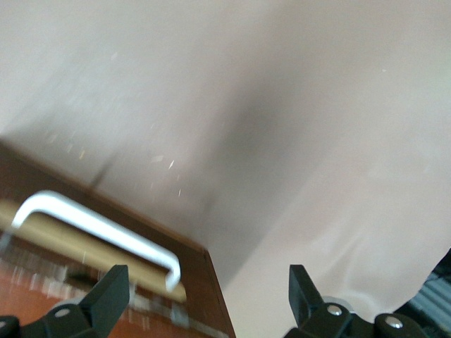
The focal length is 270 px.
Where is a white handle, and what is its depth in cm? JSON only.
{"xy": [99, 229], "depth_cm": 26.0}
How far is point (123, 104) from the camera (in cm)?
38.3
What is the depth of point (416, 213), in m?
0.575
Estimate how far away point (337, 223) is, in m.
0.532
